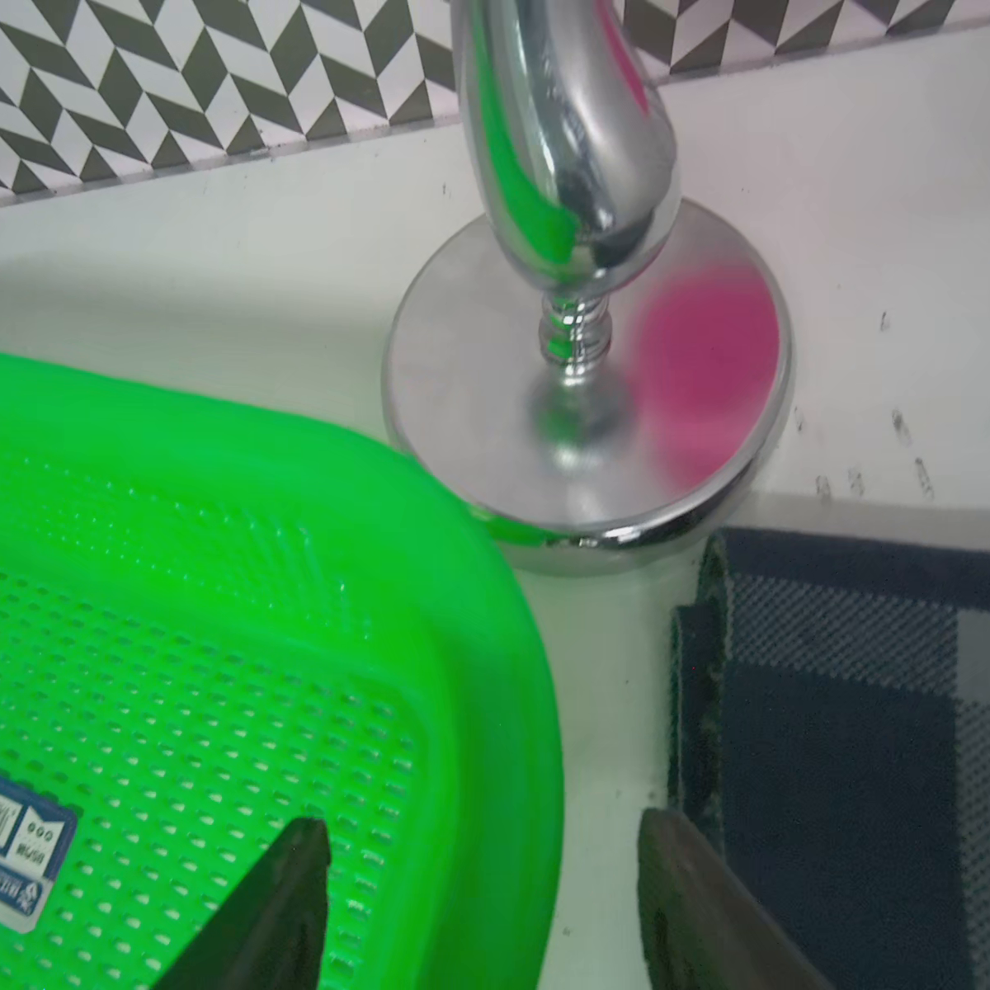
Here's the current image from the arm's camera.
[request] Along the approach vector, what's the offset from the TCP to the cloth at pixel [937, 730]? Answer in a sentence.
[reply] The forward distance from the fingertips along the approach axis to the cloth is 4.2 centimetres.
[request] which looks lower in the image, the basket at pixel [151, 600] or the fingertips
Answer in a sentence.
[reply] The fingertips are lower in the image.
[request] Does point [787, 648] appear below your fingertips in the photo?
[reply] No.
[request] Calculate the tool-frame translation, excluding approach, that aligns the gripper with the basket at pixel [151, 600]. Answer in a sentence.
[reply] In the gripper's own frame, pointing the fingers straight at the basket at pixel [151, 600] calls for a shift of 10.9 centimetres left and 4.1 centimetres down.
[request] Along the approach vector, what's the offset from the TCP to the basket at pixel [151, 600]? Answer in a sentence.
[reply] The forward distance from the fingertips along the approach axis to the basket is 11.6 centimetres.
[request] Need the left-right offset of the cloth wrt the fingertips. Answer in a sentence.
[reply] The lateral move that lines the hand up with the cloth is 12.9 centimetres right.
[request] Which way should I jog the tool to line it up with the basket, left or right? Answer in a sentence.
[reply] Relative to the gripper, the basket is on the left.
